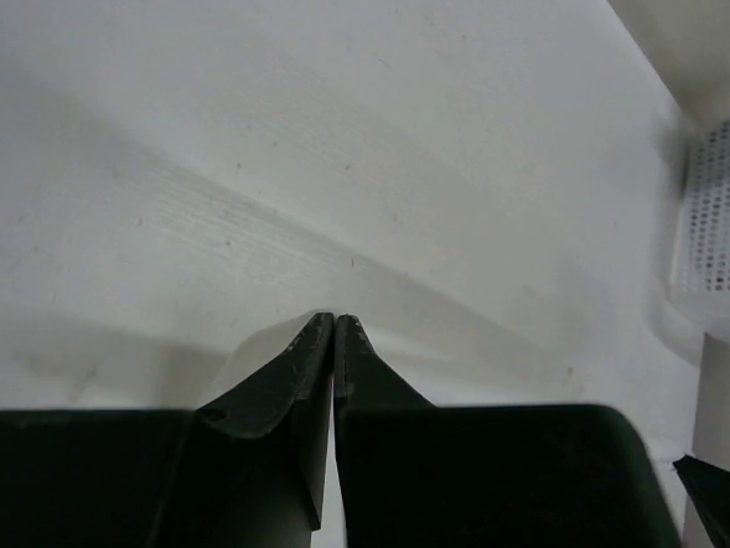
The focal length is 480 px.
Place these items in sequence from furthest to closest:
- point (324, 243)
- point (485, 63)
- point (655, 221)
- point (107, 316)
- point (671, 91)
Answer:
1. point (671, 91)
2. point (655, 221)
3. point (485, 63)
4. point (324, 243)
5. point (107, 316)

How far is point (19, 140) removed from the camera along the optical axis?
0.211 m

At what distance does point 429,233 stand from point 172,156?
0.197 m

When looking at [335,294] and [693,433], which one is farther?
[693,433]

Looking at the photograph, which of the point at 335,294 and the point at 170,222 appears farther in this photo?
the point at 335,294

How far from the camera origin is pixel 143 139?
245 mm

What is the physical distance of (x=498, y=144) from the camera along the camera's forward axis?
1.415 feet

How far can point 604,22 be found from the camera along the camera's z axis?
55.8 centimetres

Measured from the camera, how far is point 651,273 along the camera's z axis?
2.074ft

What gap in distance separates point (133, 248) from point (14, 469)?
0.766ft

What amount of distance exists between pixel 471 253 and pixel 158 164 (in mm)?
256

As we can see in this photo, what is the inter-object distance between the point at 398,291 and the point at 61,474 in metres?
0.328

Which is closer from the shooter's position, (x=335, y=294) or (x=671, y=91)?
(x=335, y=294)

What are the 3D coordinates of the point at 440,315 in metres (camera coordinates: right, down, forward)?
(0.059, 0.033, 0.383)

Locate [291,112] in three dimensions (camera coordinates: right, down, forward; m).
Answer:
(-0.046, -0.101, 0.300)

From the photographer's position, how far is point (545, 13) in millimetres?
481

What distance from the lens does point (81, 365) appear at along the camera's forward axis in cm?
22.7

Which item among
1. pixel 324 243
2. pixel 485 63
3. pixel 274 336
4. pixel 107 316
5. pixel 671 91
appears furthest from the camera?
pixel 671 91

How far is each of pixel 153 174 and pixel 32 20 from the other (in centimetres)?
8.4

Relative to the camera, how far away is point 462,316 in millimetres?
400

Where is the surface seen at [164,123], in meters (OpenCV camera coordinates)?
(-0.107, -0.080, 0.252)

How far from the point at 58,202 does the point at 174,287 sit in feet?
0.222

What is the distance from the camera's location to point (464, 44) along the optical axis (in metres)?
0.404
